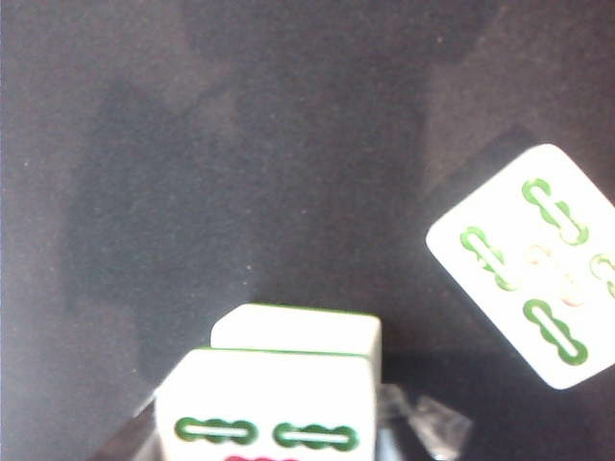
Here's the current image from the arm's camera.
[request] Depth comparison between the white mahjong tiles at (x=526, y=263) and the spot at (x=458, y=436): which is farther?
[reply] The spot at (x=458, y=436).
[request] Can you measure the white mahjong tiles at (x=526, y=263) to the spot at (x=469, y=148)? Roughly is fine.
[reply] 3 centimeters.
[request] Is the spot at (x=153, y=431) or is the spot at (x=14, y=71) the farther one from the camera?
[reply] The spot at (x=14, y=71).
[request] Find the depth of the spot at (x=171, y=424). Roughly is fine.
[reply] 8 centimeters.
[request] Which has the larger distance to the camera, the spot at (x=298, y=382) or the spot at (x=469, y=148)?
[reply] The spot at (x=469, y=148).
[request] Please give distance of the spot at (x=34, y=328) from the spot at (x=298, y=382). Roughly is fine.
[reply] 13 centimeters.
